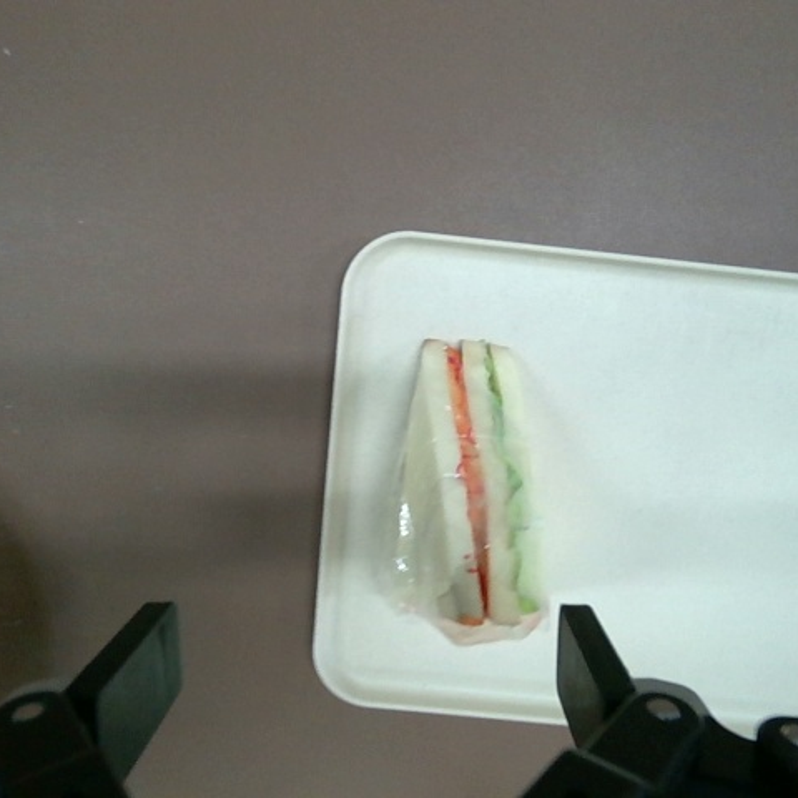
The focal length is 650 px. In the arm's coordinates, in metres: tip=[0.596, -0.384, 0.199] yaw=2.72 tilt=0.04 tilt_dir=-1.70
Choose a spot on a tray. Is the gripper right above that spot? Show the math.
Tray: at (740, 424)
Going straight down, the gripper lands at: (401, 462)
Offset right in the image ≈ 0.187 m
Offset up in the image ≈ 0.015 m
Image right, in the arm's axes = (cos(yaw), sin(yaw)) = (cos(2.72), sin(2.72)) = (-0.912, 0.409)
Image up, in the arm's axes = (-sin(yaw), cos(yaw)) = (-0.409, -0.912)
Move = offset right × image right + offset up × image up = 0.187 × (-0.912, 0.409) + 0.015 × (-0.409, -0.912) = (-0.177, 0.063) m
Goal = tip + move = (0.596, -0.384) + (-0.177, 0.063) = (0.419, -0.321) m
Distance to move = √((-0.177)² + 0.063²) = 0.188 m
Lined up (within 0.02 m)? 0.188 ≥ 0.02, so no
